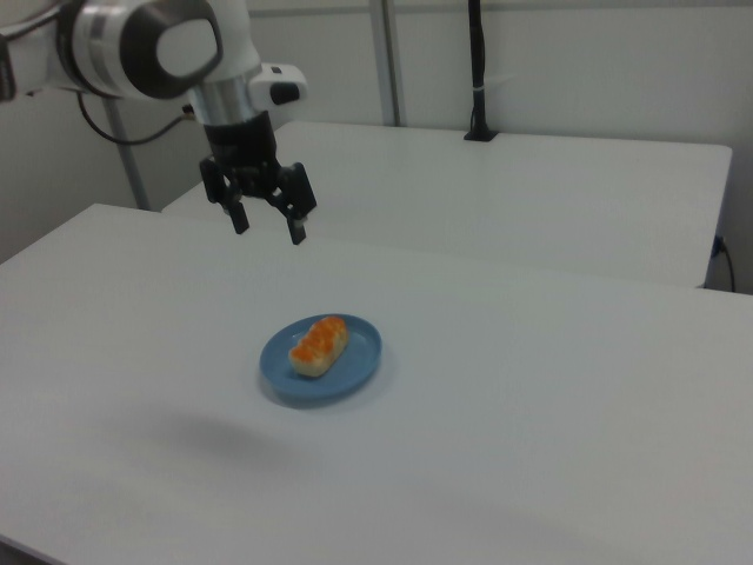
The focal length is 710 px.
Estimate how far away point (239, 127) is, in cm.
80.0
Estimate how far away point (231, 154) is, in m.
0.807
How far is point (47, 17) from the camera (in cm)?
71.0
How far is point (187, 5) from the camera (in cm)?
68.4
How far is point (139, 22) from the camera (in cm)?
65.1
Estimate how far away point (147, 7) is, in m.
0.659
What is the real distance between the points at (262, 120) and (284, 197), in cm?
9.6
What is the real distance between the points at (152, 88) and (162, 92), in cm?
1.1
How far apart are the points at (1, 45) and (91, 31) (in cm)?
8.0
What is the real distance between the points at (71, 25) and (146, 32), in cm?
9.7
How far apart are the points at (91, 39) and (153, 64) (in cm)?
6.9
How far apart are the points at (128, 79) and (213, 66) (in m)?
0.090
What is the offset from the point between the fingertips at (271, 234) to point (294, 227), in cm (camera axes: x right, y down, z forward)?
3.5, -0.6, -4.2
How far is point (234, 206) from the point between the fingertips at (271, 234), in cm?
5.8
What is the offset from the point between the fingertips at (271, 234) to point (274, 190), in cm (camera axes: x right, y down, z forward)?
1.2, -5.0, -5.4
